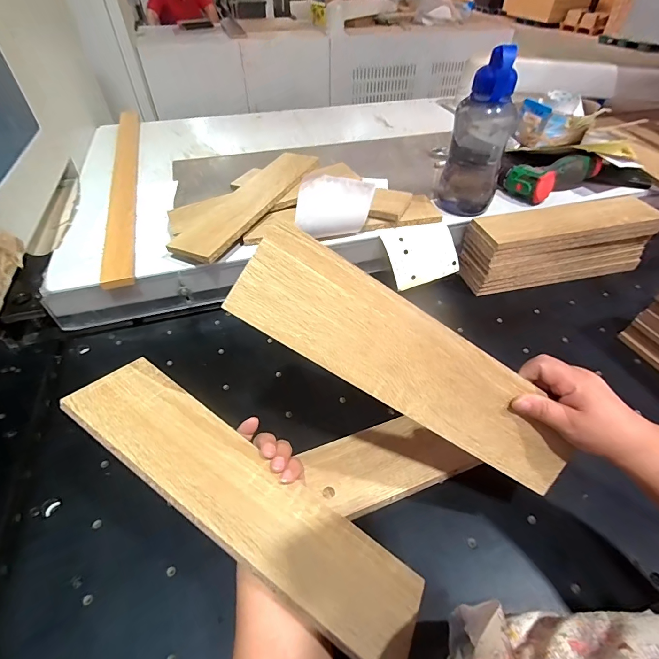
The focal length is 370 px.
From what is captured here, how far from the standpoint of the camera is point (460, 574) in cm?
40.8

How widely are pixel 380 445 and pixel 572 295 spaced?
1.750 ft

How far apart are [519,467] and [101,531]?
1.558ft

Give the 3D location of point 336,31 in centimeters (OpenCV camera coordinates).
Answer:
(3.7, -158.2, 193.7)

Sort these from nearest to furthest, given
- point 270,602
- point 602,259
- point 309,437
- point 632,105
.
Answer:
1. point 270,602
2. point 309,437
3. point 602,259
4. point 632,105

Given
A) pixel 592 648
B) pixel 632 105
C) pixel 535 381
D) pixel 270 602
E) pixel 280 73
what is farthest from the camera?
pixel 280 73

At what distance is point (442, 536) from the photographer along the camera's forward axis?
436 millimetres

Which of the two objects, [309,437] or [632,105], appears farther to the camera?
[632,105]

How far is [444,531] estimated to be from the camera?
44.0cm

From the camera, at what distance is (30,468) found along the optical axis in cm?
50.2

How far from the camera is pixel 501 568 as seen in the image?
1.362 ft

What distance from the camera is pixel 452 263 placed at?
28.09 inches

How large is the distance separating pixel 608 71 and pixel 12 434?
160.7 cm

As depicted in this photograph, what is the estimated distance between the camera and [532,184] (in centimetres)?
72.6

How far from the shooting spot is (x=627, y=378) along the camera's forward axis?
0.582 meters

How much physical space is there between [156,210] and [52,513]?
20.45 inches

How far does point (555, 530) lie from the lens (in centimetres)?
44.3

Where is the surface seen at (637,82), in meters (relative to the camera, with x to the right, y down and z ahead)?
(0.952, -0.764, 1.117)

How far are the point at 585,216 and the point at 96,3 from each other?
6.021ft

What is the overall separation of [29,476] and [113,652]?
251 millimetres

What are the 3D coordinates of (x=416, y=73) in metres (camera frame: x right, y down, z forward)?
(0.530, -1.553, 2.216)

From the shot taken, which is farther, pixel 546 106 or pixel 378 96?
pixel 378 96
